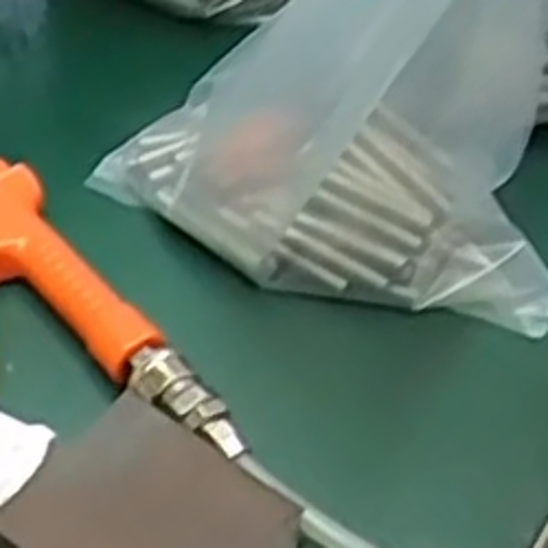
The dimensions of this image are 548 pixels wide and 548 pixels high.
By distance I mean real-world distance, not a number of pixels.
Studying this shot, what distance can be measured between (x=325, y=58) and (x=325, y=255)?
0.098 m

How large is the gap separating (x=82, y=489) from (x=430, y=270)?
165 millimetres

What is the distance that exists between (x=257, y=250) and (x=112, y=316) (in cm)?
6.4

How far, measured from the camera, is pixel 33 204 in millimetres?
499

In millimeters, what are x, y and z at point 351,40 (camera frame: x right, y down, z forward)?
(23, -71, 403)

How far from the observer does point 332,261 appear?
1.617 feet

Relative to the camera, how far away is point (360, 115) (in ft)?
1.368

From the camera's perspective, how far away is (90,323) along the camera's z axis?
1.518 ft

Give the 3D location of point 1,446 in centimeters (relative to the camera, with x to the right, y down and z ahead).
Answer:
(-9.1, 5.7, 42.2)

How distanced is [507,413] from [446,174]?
9.5 centimetres

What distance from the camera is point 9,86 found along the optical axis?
0.574 m

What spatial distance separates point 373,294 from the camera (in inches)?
19.58

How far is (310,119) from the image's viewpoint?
0.436 meters

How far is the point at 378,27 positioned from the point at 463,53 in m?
0.093

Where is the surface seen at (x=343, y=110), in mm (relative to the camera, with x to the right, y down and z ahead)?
(22, -52, 422)

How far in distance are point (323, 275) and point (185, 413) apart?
93 millimetres

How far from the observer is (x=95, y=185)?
54.4 cm

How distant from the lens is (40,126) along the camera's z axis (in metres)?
0.553
